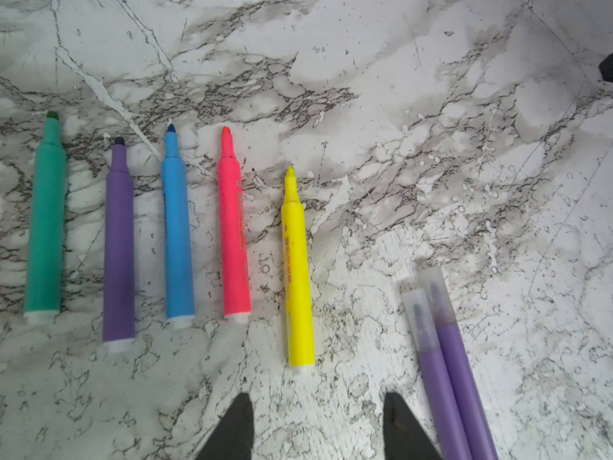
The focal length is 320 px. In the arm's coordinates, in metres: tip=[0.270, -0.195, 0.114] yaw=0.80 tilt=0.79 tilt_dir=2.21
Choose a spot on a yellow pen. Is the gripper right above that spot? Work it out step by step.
Yellow pen: pixel (298, 275)
Spot straight below the gripper: (287, 370)
Gap right in the image: about 0.004 m
Gap up in the image: about 0.050 m
Image right, in the arm's axes = (cos(yaw), sin(yaw)) = (cos(0.80), sin(0.80)) = (0.697, 0.717)
Image up, in the arm's axes = (-sin(yaw), cos(yaw)) = (-0.717, 0.697)
Move = gap right * image right + gap up * image up = 0.004 * (0.697, 0.717) + 0.050 * (-0.717, 0.697) = (-0.033, 0.038) m
Target = tip + move = (0.270, -0.195) + (-0.033, 0.038) = (0.237, -0.157) m
Length of the move = sqrt((-0.033)^2 + 0.038^2) = 0.050 m
Lined up (within 0.02 m)? 0.050 >= 0.02, so no
